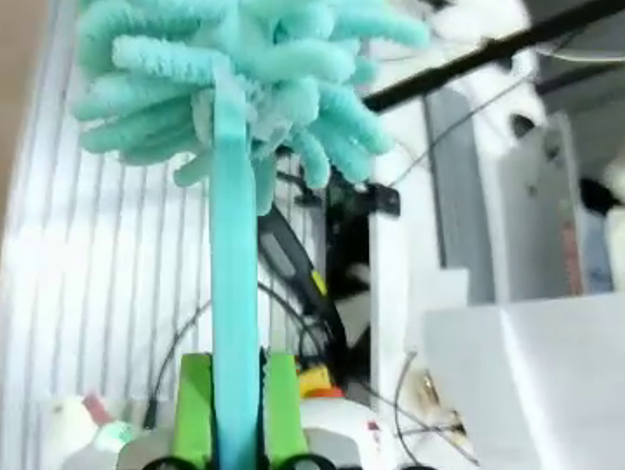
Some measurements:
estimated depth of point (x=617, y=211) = 167.8 cm
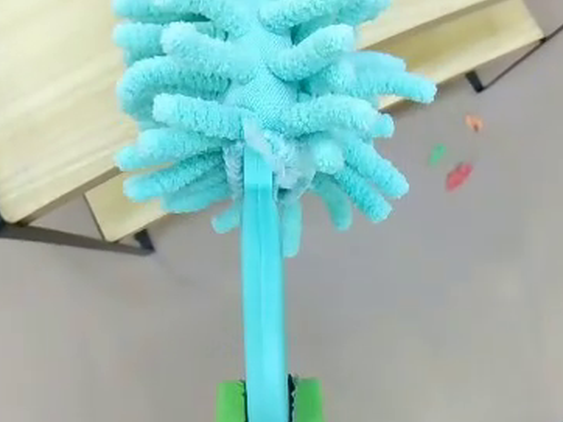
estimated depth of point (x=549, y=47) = 61.9 cm
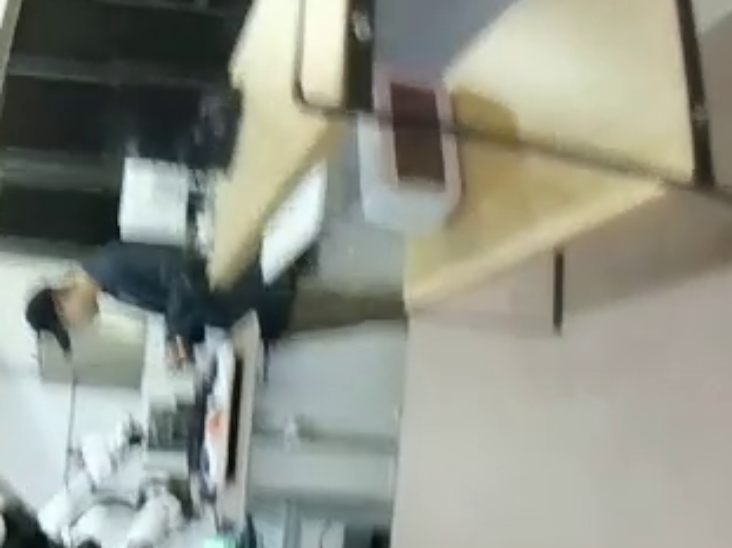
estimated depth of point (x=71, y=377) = 518.7 cm
